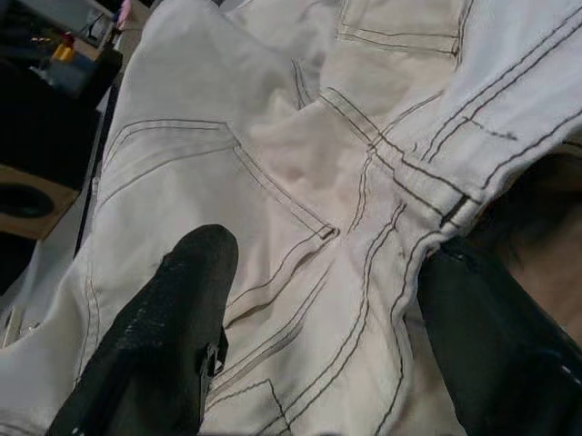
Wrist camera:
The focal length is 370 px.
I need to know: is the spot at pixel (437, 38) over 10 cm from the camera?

Yes

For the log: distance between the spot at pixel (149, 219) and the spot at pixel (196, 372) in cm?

17.2 cm

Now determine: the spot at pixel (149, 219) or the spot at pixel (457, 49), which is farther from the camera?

The spot at pixel (149, 219)

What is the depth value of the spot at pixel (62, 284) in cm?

21.6 cm

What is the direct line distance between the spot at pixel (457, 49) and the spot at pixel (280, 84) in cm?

11.2 cm

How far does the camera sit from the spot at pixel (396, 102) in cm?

18.9 cm

